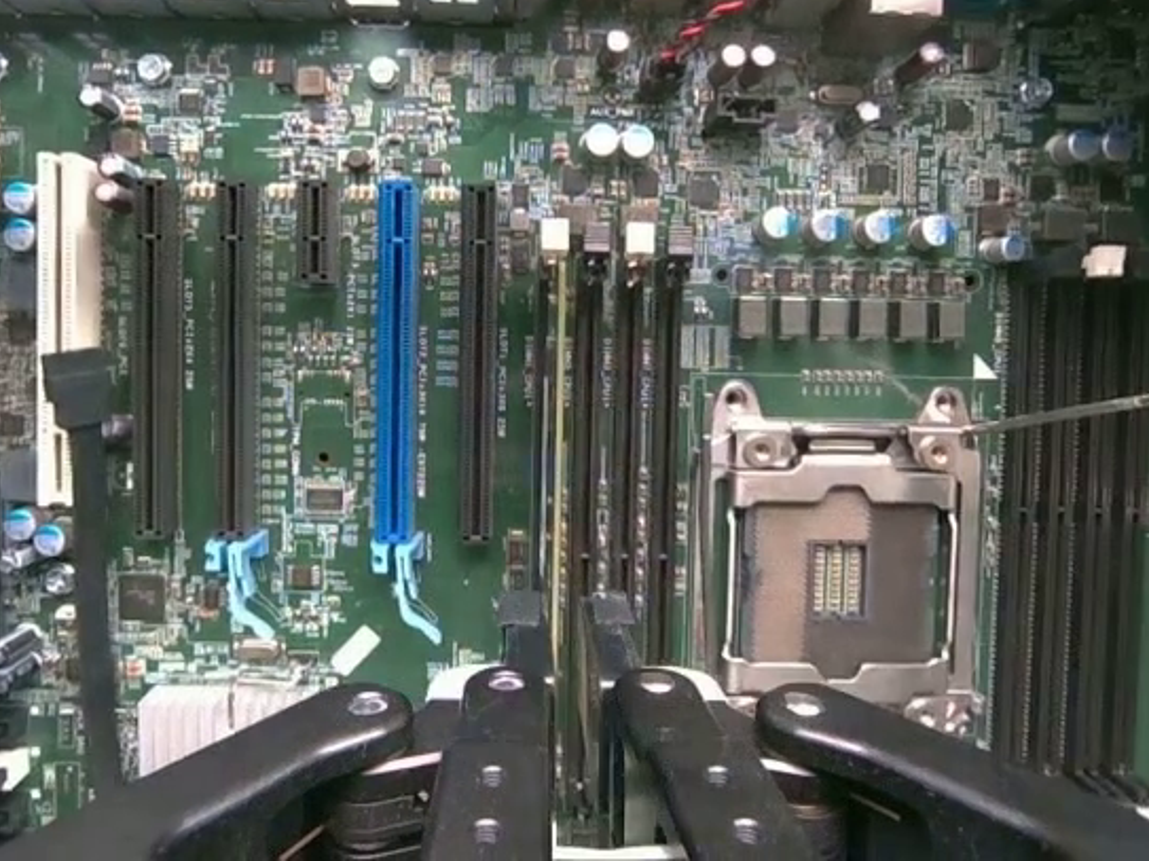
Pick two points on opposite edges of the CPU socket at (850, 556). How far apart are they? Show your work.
True size ≈ 7.7 cm
Endpoints: (690, 551), (978, 560)
Size in the image = √((978 - 690)² + (560 - 551)²) = 288 px
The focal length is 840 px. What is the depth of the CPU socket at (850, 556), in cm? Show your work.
Distance = focal length · true size / size in the image = 840 · 7.7 / 288 = 22.5 cm
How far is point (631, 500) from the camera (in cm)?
21.6
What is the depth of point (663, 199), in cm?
21.6
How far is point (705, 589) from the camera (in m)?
0.21
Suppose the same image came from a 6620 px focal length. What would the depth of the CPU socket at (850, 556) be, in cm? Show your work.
Distance = focal length · true size / size in the image = 6620 · 7.7 / 288 = 177.0 cm
